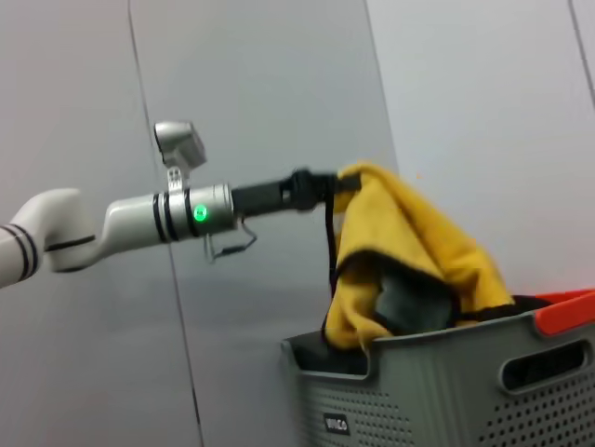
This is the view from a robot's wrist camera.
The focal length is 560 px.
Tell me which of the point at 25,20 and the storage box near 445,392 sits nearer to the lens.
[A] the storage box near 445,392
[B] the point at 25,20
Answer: A
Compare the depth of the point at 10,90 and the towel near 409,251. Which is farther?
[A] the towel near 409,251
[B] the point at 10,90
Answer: B
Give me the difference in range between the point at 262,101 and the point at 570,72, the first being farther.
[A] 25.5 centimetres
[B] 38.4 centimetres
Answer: A
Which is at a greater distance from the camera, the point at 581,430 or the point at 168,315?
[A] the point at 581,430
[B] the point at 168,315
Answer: B
